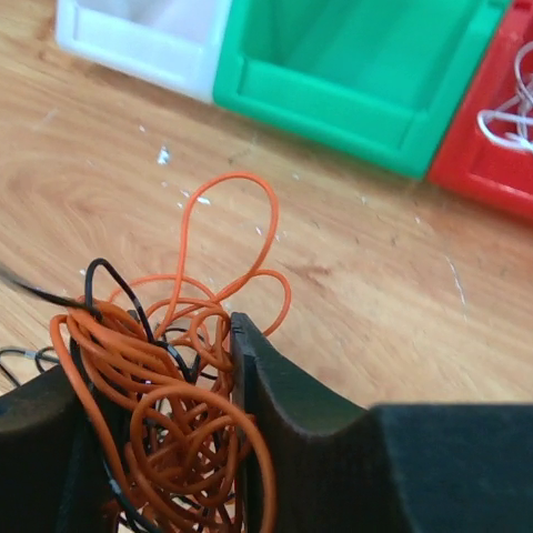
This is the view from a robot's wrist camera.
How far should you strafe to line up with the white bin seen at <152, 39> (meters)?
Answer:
Approximately 0.026 m to the left.
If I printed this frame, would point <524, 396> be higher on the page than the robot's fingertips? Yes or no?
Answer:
No.
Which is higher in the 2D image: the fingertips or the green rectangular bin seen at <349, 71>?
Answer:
The green rectangular bin seen at <349, 71> is higher in the 2D image.
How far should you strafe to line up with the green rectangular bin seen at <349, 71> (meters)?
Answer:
Approximately 0.095 m to the right.
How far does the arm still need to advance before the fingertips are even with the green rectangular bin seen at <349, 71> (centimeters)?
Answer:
Looks like 20.2 cm.
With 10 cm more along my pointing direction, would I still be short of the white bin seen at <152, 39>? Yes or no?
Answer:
Yes.
